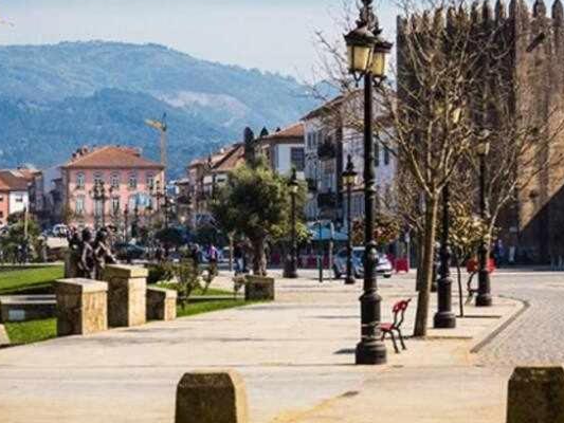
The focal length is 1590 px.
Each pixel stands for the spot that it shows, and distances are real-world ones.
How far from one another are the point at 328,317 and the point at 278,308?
5.01 m

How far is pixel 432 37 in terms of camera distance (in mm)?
35112

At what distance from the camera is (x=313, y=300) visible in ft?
152

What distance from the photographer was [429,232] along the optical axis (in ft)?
91.3

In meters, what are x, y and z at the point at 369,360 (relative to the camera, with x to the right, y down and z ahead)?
(1.24, 2.10, 22.52)

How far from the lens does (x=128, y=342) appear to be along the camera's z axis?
92.9 ft

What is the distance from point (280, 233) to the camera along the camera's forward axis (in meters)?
74.7

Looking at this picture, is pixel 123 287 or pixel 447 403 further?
pixel 123 287

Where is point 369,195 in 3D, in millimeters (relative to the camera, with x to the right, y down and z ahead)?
(1267, -236, 22891)

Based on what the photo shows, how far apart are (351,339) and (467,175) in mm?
34496

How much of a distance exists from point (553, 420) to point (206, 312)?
2984 centimetres

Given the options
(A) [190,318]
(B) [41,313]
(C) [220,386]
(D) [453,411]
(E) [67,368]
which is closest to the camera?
(C) [220,386]

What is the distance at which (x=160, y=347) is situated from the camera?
26.9m

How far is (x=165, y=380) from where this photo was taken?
68.0 ft

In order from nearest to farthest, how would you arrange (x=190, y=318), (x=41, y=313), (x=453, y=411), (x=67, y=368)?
(x=453, y=411)
(x=67, y=368)
(x=190, y=318)
(x=41, y=313)

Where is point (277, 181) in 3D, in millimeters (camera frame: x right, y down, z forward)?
(-199, -1424, 74950)

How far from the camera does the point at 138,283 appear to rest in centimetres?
3439

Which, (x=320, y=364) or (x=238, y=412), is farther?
(x=320, y=364)

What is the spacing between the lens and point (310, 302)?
44886mm

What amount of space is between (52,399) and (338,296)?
3179cm

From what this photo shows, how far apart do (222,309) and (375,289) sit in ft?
61.0

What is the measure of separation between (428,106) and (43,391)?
54.8 ft
